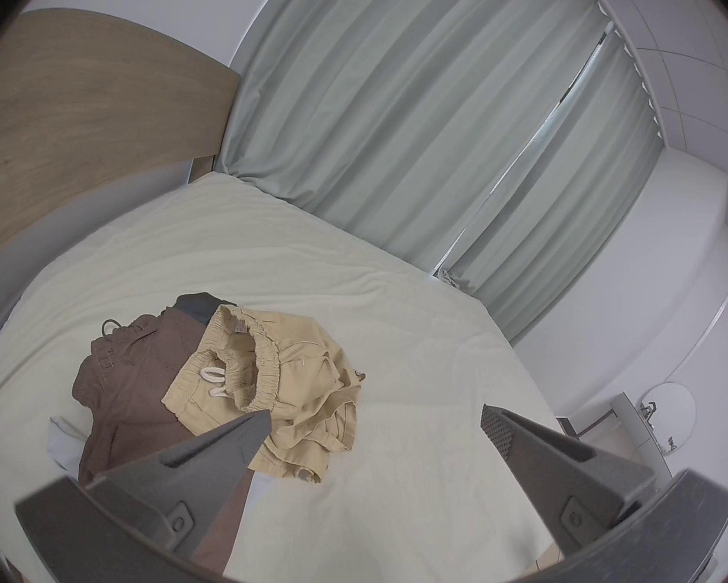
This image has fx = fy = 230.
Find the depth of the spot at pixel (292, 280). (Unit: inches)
It's about 24.7 in away.

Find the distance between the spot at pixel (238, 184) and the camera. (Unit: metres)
0.934 m.

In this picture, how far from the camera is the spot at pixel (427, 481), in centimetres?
The spot at pixel (427, 481) sits about 35.2 cm away.

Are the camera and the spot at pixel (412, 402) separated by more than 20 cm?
Yep.

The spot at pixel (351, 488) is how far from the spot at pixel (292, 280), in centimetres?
About 51.8 cm, straight-line.

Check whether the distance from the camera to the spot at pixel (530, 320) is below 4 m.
Yep.

